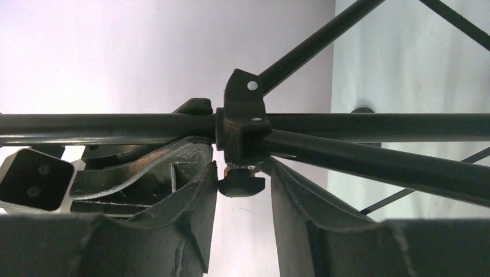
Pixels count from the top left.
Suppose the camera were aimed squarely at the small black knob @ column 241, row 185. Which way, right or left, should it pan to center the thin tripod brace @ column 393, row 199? Right.
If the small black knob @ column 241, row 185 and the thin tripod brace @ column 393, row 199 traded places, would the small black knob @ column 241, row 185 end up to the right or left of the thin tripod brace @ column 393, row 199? Right.
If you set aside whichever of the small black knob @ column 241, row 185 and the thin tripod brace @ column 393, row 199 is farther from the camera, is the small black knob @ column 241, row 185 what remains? Yes.
